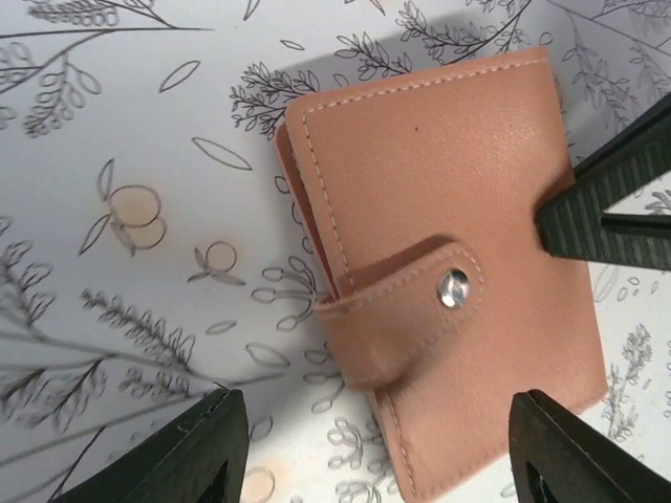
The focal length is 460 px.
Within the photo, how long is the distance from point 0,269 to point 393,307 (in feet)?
0.251

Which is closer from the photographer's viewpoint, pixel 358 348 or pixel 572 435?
pixel 572 435

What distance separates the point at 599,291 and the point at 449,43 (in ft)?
0.336

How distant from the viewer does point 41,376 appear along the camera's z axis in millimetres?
92

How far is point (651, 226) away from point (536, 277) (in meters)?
0.035

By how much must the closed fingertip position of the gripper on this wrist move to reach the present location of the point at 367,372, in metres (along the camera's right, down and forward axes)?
(-0.002, -0.007, 0.007)

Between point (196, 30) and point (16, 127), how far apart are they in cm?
4.1

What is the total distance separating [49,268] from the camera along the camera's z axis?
9.2 centimetres

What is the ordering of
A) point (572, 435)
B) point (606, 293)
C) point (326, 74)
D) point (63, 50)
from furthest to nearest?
point (606, 293) > point (326, 74) > point (63, 50) > point (572, 435)

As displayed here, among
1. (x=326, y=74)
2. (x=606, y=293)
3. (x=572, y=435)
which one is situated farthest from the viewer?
(x=606, y=293)

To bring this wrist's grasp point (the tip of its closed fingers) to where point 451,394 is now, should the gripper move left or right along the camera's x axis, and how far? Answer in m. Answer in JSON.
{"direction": "right", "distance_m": 0.019}

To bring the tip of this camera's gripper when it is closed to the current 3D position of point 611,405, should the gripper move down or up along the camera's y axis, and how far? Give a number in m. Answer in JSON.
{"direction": "down", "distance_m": 0.024}

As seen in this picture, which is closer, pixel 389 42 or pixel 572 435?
pixel 572 435

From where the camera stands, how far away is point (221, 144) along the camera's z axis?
10.4 centimetres

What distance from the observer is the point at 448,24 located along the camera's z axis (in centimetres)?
12.9

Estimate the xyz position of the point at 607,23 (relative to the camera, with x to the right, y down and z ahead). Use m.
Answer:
(0.101, -0.084, 0.158)

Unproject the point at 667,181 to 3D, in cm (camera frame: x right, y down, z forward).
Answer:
(13.7, -2.9, 17.5)

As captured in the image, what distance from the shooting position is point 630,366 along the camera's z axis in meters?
0.166

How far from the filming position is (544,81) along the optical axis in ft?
0.379

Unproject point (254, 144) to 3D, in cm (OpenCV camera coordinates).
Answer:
(-1.9, -2.5, 10.7)

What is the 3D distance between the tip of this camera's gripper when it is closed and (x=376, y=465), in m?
0.036

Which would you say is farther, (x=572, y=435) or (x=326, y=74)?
(x=326, y=74)

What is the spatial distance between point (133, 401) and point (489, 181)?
0.312 ft

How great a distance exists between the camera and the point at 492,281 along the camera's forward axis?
11.4cm

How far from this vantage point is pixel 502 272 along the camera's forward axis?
115 millimetres

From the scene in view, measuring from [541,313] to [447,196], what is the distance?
0.046m

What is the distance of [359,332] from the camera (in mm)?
99
